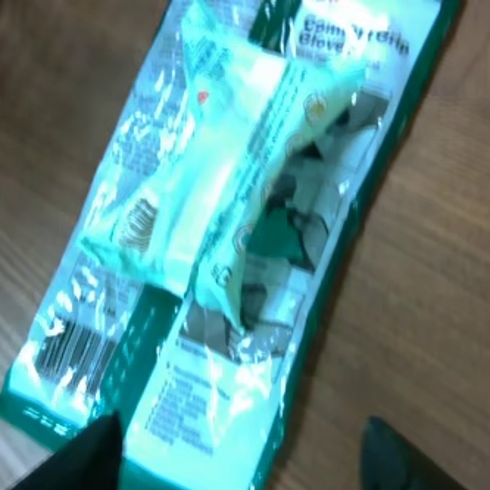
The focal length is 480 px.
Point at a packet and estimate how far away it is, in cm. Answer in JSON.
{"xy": [165, 236], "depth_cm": 18.9}
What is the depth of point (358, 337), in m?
0.205
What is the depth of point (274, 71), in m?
0.187
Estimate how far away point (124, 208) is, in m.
0.196
